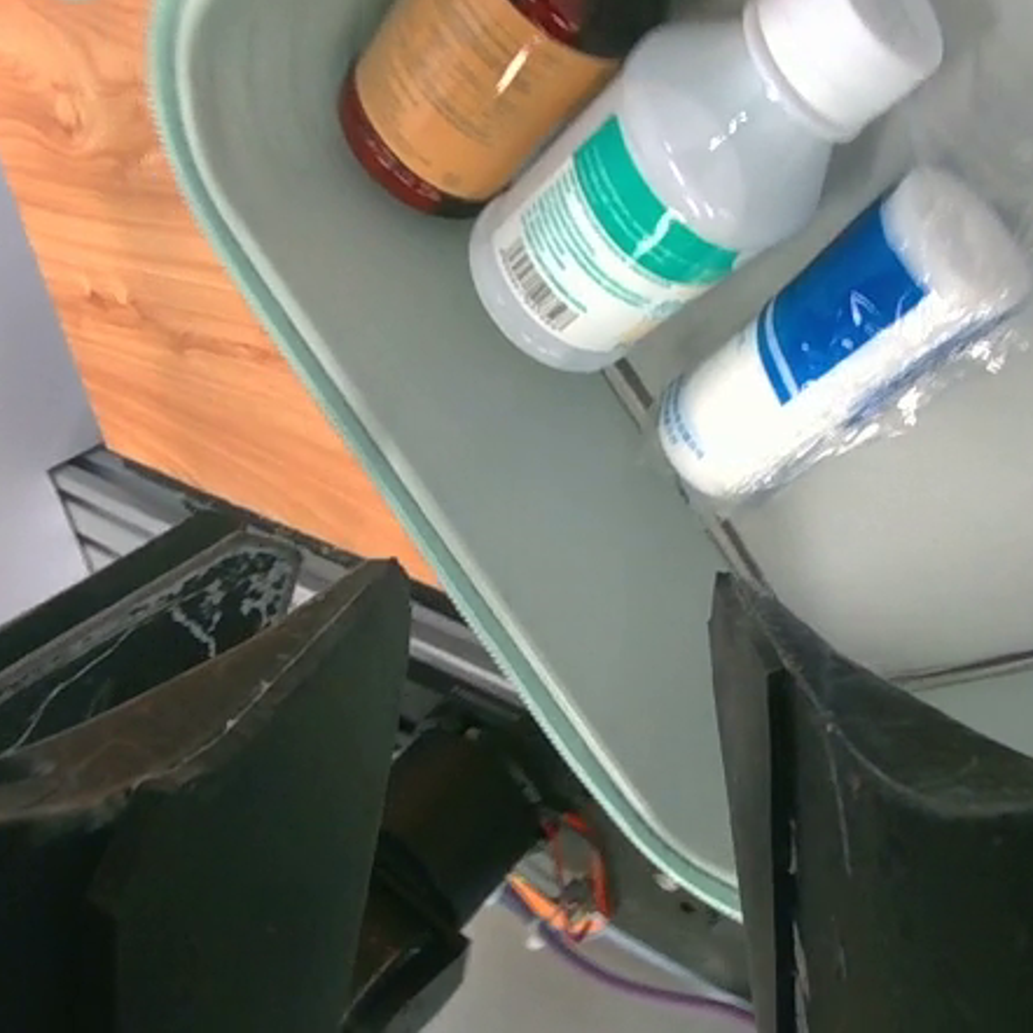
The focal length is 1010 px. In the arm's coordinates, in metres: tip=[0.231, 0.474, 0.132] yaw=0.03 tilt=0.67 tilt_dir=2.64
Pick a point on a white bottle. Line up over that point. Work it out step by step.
White bottle: at (669, 185)
Spot straight below the gripper: (780, 389)
Gap right in the image ≈ -0.018 m
Gap up in the image ≈ 0.043 m
Image right, in the arm's axes = (cos(yaw), sin(yaw)) = (cos(0.03), sin(0.03)) = (1.000, 0.030)
Image up, in the arm's axes = (-sin(yaw), cos(yaw)) = (-0.030, 1.000)
Move = gap right × image right + gap up × image up = -0.018 × (1.000, 0.030) + 0.043 × (-0.030, 1.000) = (-0.019, 0.042) m
Goal = tip + move = (0.231, 0.474) + (-0.019, 0.042) = (0.212, 0.516) m
Distance to move = √((-0.019)² + 0.042²) = 0.046 m
Already lined up (within 0.02 m)? 0.046 ≥ 0.02, so no
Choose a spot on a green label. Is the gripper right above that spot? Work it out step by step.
Green label: at (664, 248)
Spot straight below the gripper: (780, 389)
Gap right in the image ≈ -0.020 m
Gap up in the image ≈ 0.030 m
Image right, in the arm's axes = (cos(yaw), sin(yaw)) = (cos(0.03), sin(0.03)) = (1.000, 0.030)
Image up, in the arm's axes = (-sin(yaw), cos(yaw)) = (-0.030, 1.000)
Move = gap right × image right + gap up × image up = -0.020 × (1.000, 0.030) + 0.030 × (-0.030, 1.000) = (-0.021, 0.029) m
Goal = tip + move = (0.231, 0.474) + (-0.021, 0.029) = (0.210, 0.503) m
Distance to move = √((-0.021)² + 0.029²) = 0.036 m
Lined up (within 0.02 m)? 0.036 ≥ 0.02, so no
